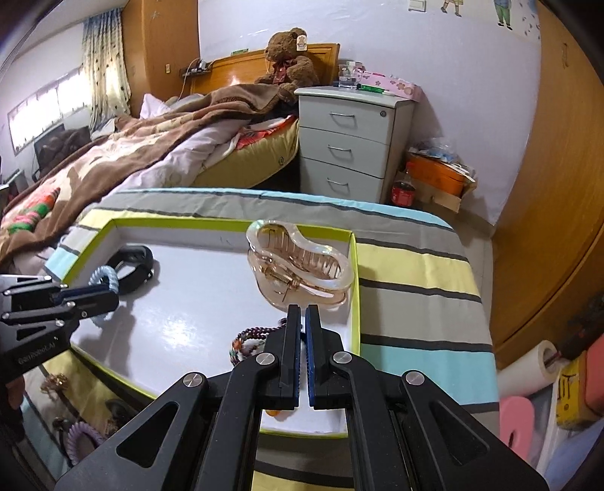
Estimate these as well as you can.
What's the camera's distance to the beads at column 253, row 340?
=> About 13.9 cm
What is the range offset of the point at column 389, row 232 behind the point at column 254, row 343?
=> About 9.9 cm
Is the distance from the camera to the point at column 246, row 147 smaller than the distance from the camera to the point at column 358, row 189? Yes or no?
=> Yes
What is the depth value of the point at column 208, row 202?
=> About 28.0 cm
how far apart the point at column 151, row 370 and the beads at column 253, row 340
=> About 8.4 cm
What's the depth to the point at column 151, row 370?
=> About 12.4 cm
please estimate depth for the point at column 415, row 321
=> About 16.0 cm
